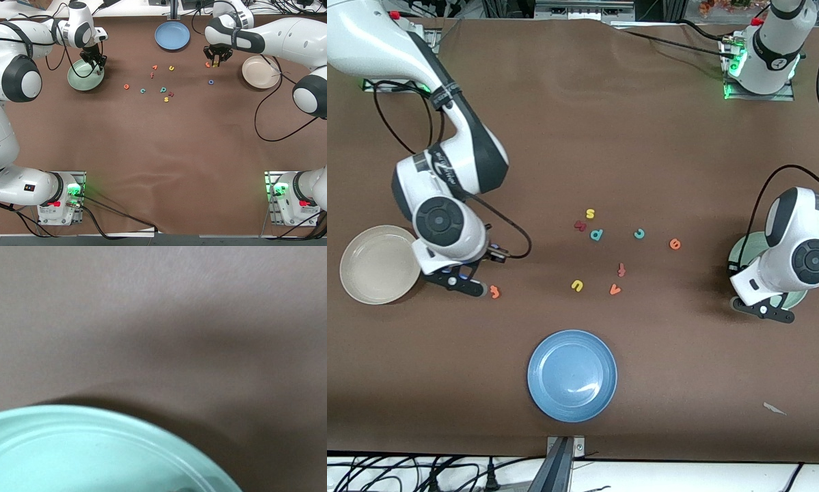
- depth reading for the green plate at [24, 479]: 184 millimeters.
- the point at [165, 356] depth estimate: 171 millimeters.
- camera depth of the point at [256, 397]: 169 millimeters.
